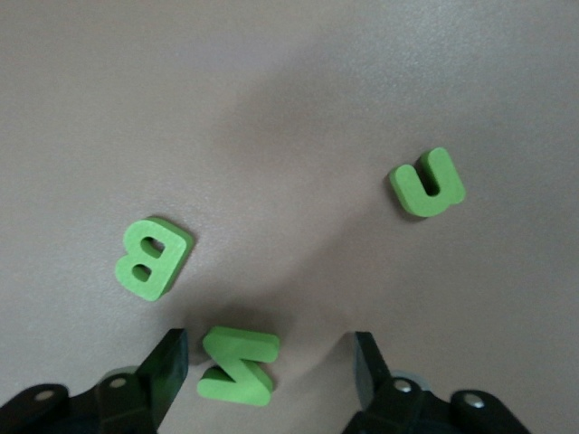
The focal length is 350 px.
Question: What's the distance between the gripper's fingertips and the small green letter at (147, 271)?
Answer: 0.067 metres

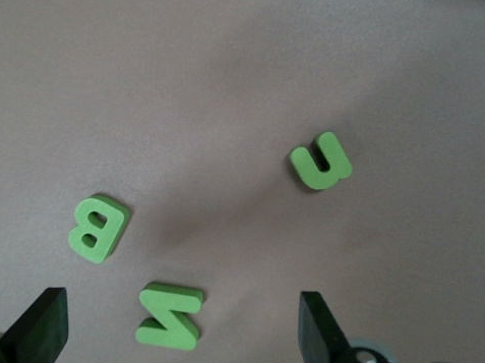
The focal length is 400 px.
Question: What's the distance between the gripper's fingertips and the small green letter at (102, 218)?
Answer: 0.069 metres

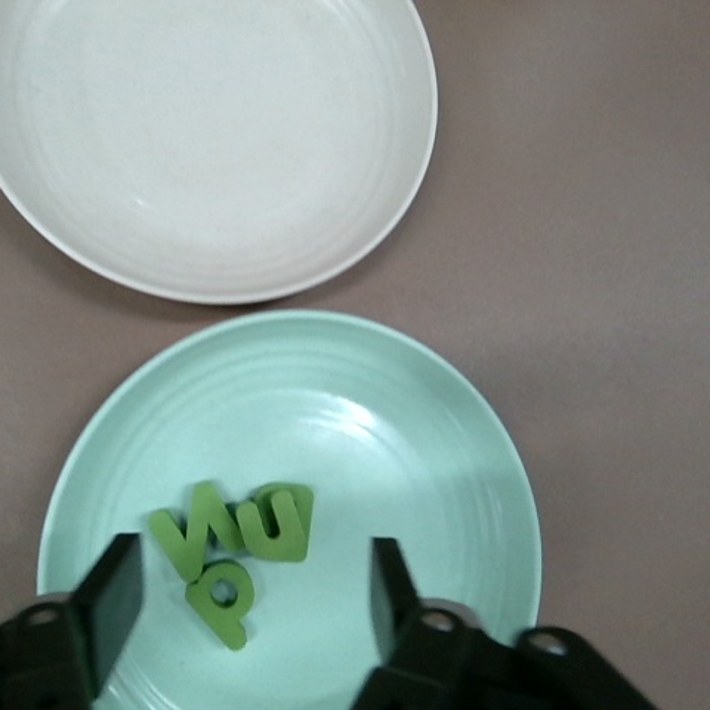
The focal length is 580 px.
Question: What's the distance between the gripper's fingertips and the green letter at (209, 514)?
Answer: 0.070 metres

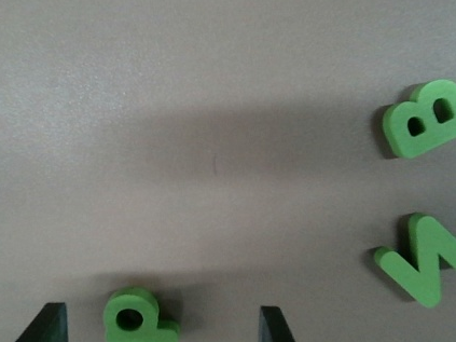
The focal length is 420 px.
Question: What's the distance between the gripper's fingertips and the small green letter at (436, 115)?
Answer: 0.144 metres

